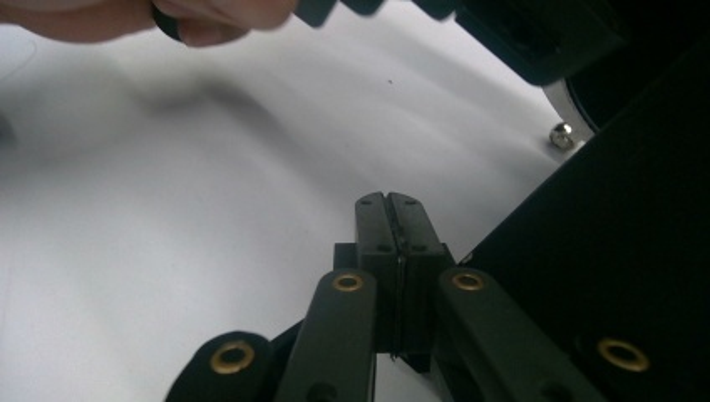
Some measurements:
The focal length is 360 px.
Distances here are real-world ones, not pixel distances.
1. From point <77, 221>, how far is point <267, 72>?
It's about 10.6cm.
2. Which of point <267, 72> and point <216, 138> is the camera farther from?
Point <267, 72>, I'd say.
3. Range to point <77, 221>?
Around 13.4cm.
